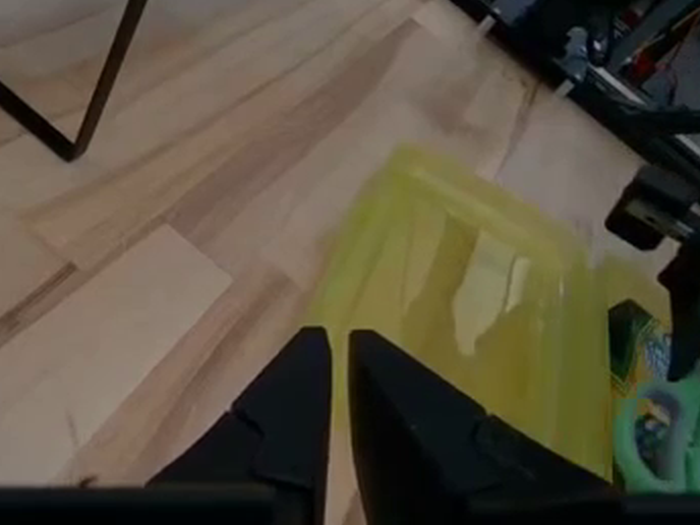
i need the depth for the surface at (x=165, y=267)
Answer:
Its depth is about 11.1 inches.
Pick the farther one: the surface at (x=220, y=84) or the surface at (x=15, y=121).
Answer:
It would be the surface at (x=220, y=84).
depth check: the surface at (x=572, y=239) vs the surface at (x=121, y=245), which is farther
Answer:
It's the surface at (x=572, y=239).
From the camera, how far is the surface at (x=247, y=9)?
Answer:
Maybe 18.4 inches.
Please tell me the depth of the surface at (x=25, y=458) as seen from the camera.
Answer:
I'd say 8.0 inches.
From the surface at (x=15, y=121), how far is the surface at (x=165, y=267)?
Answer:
Straight line: 3.8 inches.
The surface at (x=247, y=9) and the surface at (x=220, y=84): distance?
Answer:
I get 4.2 inches.
